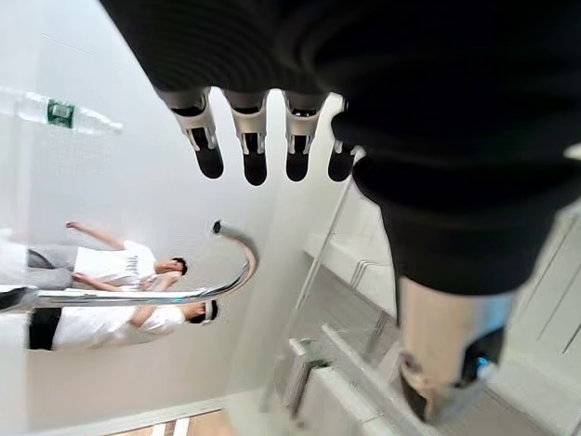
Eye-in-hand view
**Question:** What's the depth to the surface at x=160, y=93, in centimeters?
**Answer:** 10.3 centimeters.

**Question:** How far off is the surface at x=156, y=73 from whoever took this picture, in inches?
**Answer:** 3.3 inches.

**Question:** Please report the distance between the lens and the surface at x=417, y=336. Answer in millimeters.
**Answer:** 121 millimeters.

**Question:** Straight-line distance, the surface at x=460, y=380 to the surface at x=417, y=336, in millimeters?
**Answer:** 37 millimeters.

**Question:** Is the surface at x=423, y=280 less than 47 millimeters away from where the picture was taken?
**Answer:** No.

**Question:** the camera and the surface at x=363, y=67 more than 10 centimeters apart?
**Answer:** No.

